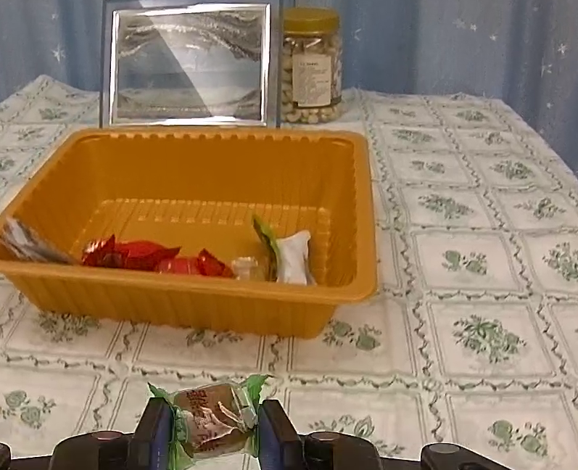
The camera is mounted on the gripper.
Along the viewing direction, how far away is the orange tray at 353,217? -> approx. 37.1 centimetres
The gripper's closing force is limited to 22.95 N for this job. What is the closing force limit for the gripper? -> The closing force limit is 22.95 N.
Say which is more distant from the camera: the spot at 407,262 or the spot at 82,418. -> the spot at 407,262
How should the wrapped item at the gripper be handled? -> Hold it gently around the middle so the wrapper doesn't tear and the contents aren't crushed.
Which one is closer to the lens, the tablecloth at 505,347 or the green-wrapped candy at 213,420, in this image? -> the green-wrapped candy
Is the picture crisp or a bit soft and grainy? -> A bit soft and grainy.
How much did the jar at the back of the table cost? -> Can't tell from the photo.
